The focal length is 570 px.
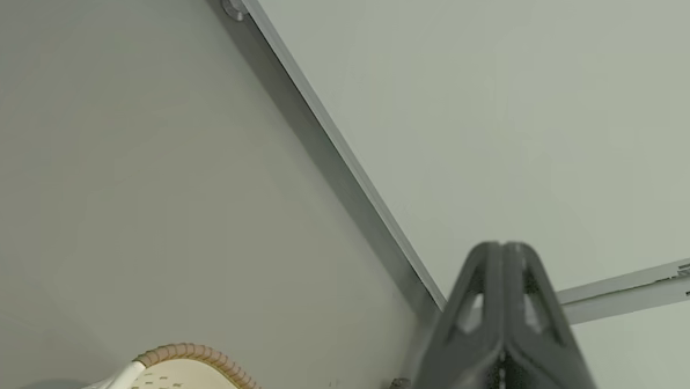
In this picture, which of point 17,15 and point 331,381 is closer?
point 17,15

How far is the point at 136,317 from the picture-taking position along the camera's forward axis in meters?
0.636

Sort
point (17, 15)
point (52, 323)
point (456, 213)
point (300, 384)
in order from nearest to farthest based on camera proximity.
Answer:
point (52, 323) → point (17, 15) → point (300, 384) → point (456, 213)

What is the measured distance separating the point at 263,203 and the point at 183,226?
0.478ft

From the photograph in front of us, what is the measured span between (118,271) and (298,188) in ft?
1.097

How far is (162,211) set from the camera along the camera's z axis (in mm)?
715

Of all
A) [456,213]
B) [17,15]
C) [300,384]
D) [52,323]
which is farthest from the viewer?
[456,213]

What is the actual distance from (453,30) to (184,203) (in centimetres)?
40.3

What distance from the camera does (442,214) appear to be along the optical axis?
90.9cm

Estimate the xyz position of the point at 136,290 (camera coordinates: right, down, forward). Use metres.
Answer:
(-0.213, 0.102, 0.648)

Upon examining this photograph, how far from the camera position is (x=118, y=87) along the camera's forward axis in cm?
73.2

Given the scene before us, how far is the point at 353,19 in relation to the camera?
81.4 centimetres

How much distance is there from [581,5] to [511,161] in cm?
23.4

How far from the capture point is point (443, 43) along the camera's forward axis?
78.3cm

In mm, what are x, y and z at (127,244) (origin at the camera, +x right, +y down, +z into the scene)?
(-223, 56, 664)

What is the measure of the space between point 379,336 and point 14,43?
1.999ft

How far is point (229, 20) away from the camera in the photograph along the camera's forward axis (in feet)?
3.077

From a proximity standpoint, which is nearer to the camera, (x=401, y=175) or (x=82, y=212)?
(x=82, y=212)

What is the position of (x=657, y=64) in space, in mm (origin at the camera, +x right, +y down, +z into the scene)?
(401, -176, 693)

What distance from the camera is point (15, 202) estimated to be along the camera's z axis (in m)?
0.592

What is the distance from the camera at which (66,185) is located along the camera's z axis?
2.090ft

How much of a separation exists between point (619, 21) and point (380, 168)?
40.5 centimetres

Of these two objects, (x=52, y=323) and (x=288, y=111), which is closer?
(x=52, y=323)
